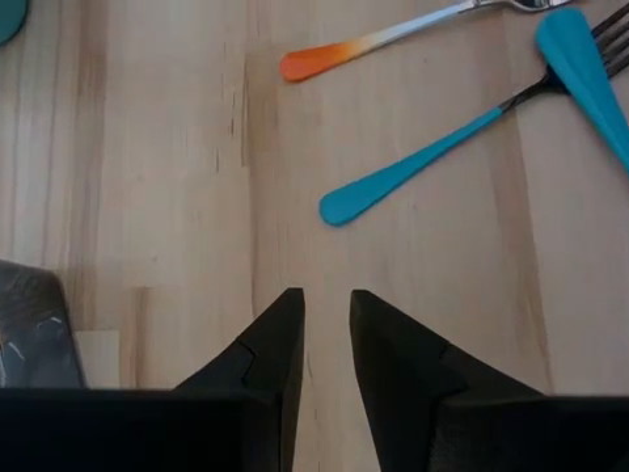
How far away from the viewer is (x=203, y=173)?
25.3cm

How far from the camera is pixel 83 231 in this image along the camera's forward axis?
0.912 feet

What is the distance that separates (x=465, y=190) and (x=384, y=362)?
0.144 m

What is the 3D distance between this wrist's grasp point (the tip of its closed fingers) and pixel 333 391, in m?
0.114

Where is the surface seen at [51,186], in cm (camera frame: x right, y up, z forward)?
(-18.8, 3.5, 29.4)

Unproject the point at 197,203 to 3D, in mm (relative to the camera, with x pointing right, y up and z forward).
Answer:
(-70, 19, 252)

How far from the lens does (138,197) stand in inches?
10.52

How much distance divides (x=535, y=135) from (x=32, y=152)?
1.087ft

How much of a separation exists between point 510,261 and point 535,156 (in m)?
0.049

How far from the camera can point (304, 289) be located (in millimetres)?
222

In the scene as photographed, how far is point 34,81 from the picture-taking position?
0.318 metres

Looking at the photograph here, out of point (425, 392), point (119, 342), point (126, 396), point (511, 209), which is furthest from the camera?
point (119, 342)

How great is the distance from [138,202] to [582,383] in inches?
9.99

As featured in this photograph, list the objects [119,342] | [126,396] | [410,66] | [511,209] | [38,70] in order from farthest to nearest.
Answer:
[38,70] > [119,342] > [410,66] > [511,209] > [126,396]

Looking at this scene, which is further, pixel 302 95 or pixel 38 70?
pixel 38 70

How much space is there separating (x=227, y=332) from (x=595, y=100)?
207 mm

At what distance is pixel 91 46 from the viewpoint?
11.91 inches

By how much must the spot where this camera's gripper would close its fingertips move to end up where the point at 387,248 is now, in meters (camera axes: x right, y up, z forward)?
(0.031, 0.014, 0.102)

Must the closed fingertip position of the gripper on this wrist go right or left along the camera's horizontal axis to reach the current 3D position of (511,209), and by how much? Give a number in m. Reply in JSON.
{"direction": "right", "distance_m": 0.084}

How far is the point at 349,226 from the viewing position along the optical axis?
0.719 feet

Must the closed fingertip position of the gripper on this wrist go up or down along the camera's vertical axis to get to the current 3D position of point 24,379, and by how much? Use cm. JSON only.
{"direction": "down", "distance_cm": 5.8}

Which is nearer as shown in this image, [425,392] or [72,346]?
[425,392]

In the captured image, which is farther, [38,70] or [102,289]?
[38,70]

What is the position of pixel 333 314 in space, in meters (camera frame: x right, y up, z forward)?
(0.009, -0.039, 0.215)

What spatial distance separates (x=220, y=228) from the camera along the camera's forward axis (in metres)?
0.243

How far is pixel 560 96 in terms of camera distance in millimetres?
196

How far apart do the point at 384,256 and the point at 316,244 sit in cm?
3.6
